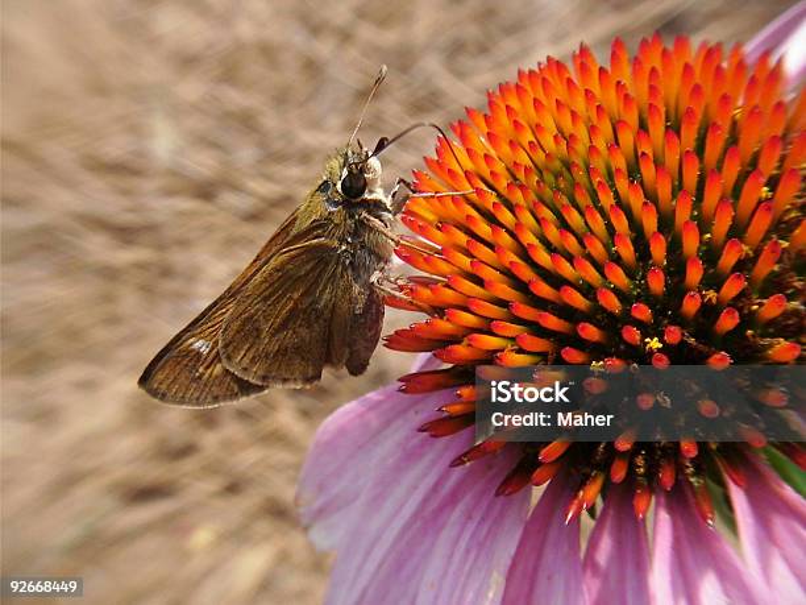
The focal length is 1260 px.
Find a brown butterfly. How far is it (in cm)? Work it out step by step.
Location: (296, 294)
Edge pixels: (194, 405), (441, 131)
Apparent span = √((441 − 194)² + (405 − 131)²) = 369 px
Physical span ≈ 2.3 cm
Depth = focal length × physical span ÷ apparent span = 1260 × 2.3 ÷ 369 = 7.9 cm
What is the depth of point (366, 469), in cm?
7.8
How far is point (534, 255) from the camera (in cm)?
6.8
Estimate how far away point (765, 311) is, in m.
0.063
